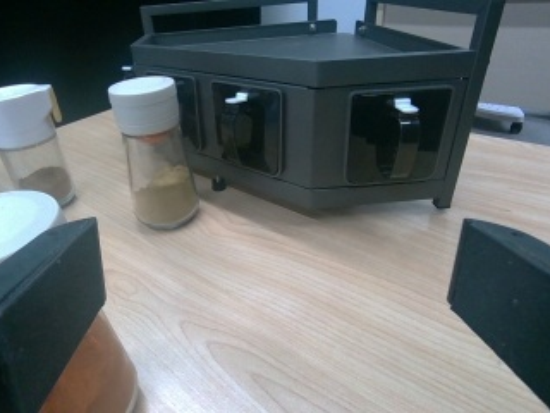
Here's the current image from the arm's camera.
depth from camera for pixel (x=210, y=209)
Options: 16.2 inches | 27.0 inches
16.2 inches
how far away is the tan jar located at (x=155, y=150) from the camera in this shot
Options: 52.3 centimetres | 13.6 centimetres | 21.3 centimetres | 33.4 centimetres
33.4 centimetres
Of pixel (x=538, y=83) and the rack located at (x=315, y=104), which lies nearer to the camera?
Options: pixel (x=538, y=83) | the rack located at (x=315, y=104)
the rack located at (x=315, y=104)
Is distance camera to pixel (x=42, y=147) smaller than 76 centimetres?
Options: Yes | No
Yes
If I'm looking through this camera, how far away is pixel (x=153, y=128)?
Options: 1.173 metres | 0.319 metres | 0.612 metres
0.319 metres
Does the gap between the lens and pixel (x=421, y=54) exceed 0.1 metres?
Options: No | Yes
Yes
